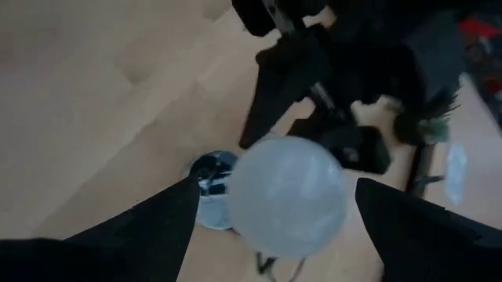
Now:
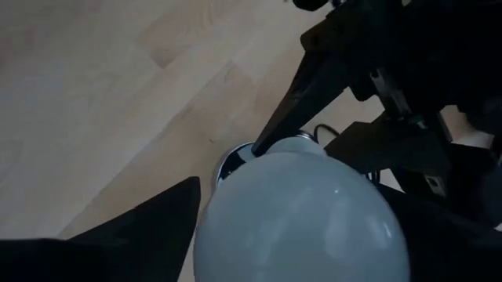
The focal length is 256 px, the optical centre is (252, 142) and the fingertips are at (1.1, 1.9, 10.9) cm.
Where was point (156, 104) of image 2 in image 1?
[128, 116]
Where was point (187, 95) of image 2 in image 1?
[156, 109]
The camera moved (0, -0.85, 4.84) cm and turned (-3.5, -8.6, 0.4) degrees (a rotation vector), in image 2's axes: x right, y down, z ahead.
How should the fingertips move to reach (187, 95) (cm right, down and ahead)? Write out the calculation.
Same point in image 1: (156, 109)
Lens distortion: small, but the parallax is too slight for a reliable depth
Depth ≈ 27.3 cm
Right of the camera = (x − centre x) × depth ÷ focal length = (187 − 252) × 27.3 ÷ 256 = -6.9 cm
Down from the camera = (y − centre y) × depth ÷ focal length = (95 − 142) × 27.3 ÷ 256 = -5.0 cm
From the fingertips = (right, down, depth) − fingertips = (-6.9, -5.0, 27.3) − (1.1, 1.9, 10.9) = (-8.0, -6.9, 16.4) cm
Between the fingers? no
